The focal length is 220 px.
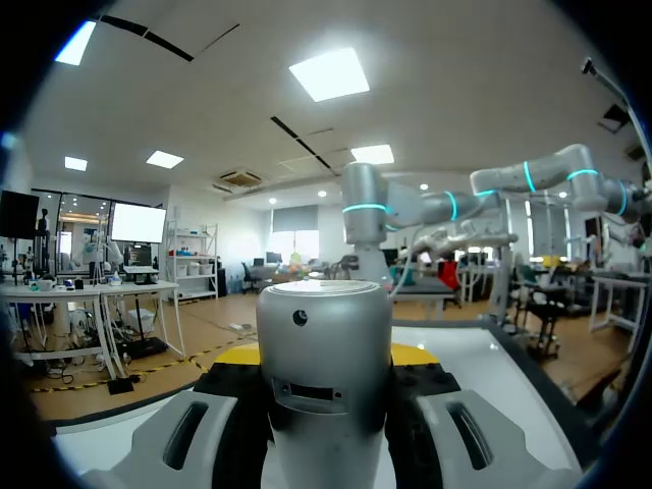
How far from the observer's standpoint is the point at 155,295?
1647 millimetres

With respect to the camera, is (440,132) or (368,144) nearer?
(440,132)

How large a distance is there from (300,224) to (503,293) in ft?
15.19

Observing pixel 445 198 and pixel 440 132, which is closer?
pixel 445 198

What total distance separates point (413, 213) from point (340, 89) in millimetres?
1849

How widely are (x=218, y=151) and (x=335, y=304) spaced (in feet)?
11.74

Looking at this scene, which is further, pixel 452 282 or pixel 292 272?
pixel 452 282

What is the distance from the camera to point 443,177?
360.2 cm

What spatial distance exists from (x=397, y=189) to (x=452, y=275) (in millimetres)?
3723

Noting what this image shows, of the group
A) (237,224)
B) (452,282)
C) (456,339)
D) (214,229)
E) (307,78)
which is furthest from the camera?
(237,224)

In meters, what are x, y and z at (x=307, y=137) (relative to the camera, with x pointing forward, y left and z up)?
(2.651, 0.324, 1.573)

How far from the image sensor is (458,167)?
3199 mm

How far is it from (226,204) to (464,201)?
553.9 cm

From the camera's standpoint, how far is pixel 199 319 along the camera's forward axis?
2.79 meters

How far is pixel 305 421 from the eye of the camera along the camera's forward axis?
61 mm

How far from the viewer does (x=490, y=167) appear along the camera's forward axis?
2.93m

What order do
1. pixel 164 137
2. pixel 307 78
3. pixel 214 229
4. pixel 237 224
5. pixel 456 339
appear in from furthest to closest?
1. pixel 237 224
2. pixel 214 229
3. pixel 164 137
4. pixel 307 78
5. pixel 456 339

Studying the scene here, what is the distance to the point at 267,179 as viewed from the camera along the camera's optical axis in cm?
418.0

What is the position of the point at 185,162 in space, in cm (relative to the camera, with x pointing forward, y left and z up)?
(290.2, 251.9, 155.5)

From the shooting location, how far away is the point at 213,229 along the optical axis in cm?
473.1

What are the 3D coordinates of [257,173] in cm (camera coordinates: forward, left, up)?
(380.7, 141.8, 150.7)

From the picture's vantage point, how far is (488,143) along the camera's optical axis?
222.5 centimetres

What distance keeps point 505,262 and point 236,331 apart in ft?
10.68
